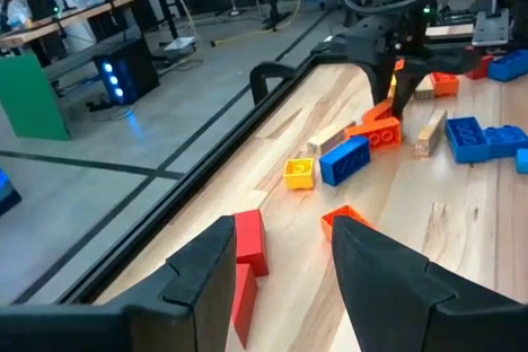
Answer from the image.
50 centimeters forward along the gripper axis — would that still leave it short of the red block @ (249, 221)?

No

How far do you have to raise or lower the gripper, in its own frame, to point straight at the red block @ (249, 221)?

11.5 centimeters down

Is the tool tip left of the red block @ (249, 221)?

No

